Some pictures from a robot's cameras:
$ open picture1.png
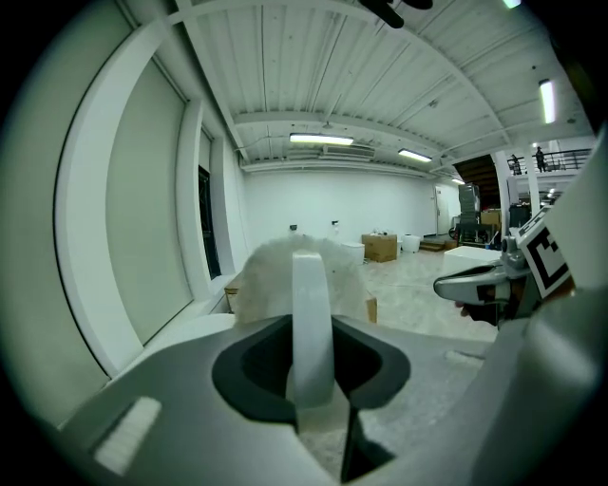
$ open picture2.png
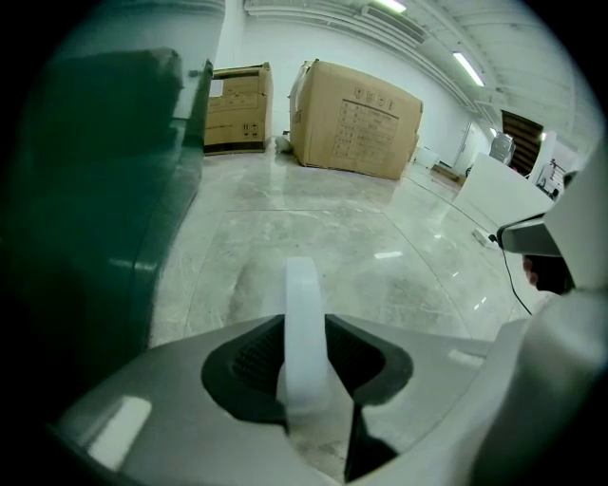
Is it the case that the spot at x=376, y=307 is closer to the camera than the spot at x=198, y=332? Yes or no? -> no
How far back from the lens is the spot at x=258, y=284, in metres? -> Around 0.18m.
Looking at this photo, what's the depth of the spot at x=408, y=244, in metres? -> The depth is 0.27m.
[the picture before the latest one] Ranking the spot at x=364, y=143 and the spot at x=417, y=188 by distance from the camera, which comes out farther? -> The spot at x=417, y=188.
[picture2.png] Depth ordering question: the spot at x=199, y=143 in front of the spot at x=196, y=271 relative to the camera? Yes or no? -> no
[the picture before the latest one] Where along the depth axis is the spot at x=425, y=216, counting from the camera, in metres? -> Somewhere near 4.25m.
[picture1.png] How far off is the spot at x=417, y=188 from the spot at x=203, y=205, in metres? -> My estimate is 6.02m.
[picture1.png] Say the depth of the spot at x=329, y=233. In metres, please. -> Depth: 3.66m.
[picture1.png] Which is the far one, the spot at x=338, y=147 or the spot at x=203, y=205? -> The spot at x=338, y=147 lies farther out.
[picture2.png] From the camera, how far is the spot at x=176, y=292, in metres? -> About 0.15m.
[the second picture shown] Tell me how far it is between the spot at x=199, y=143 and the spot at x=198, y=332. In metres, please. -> Approximately 0.44m.
